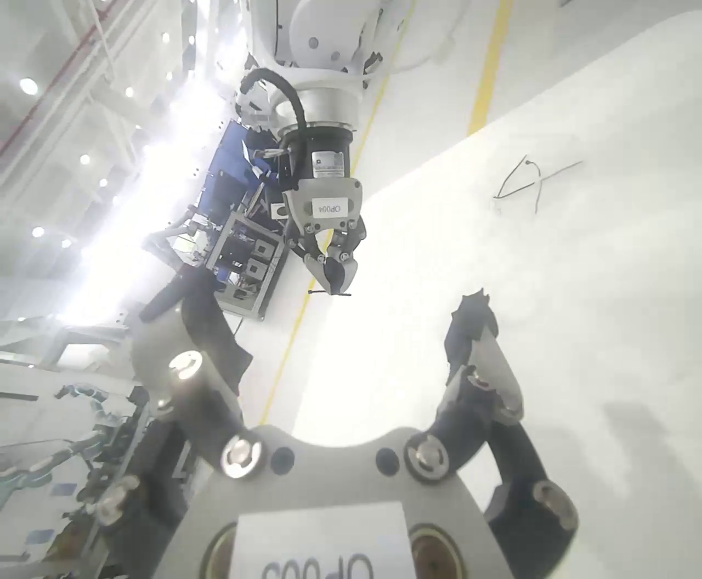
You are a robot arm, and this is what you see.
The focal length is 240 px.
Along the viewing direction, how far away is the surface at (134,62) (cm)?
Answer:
531 cm
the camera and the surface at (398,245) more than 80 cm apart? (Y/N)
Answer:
N
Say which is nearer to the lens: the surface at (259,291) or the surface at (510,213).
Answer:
The surface at (510,213)
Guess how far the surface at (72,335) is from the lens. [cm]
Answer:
471 cm
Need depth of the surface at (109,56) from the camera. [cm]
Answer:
485 cm
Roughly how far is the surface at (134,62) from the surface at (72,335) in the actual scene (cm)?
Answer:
587 cm
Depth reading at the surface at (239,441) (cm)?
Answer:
6 cm
